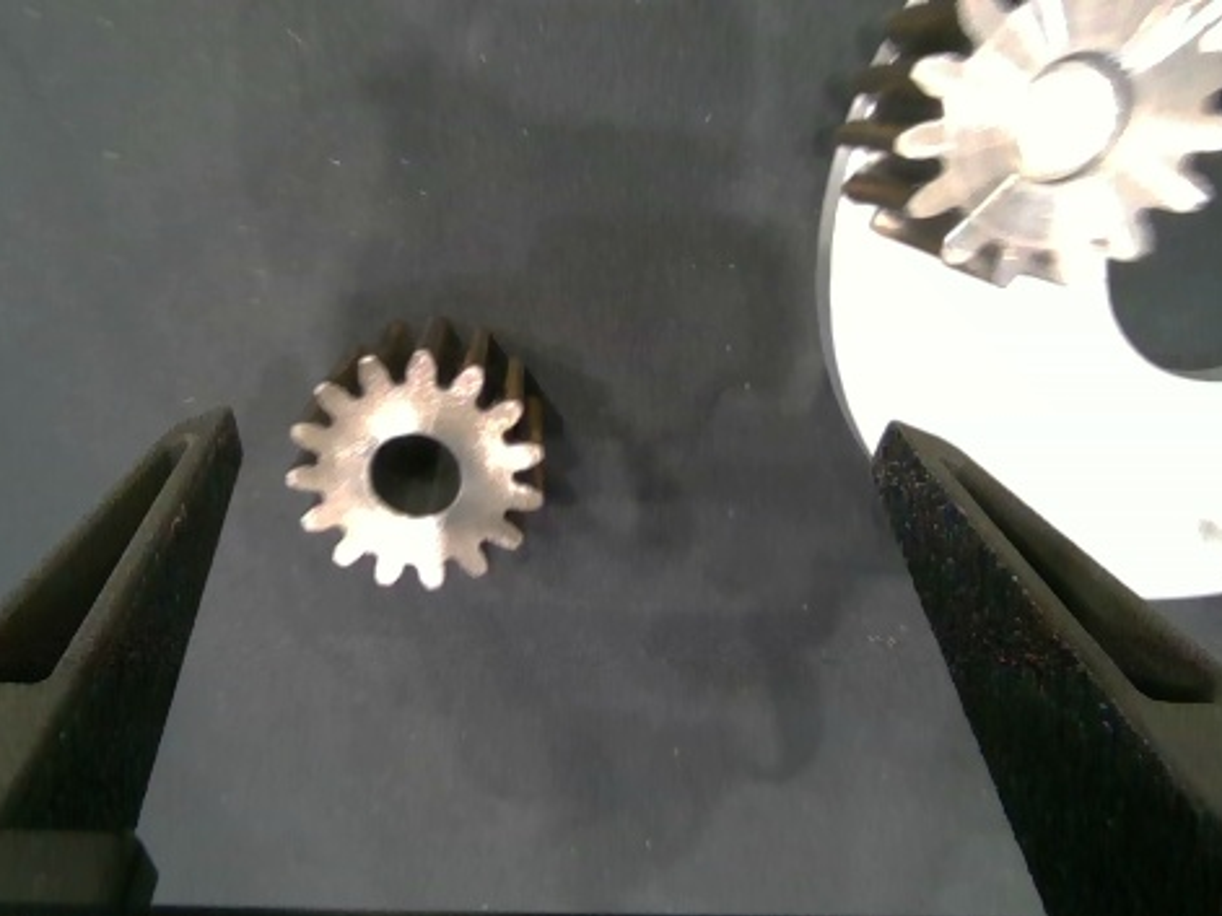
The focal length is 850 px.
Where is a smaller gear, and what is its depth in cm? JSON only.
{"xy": [419, 468], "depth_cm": 14.8}
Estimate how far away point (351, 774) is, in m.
0.199
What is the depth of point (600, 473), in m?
0.167
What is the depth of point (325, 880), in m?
0.212
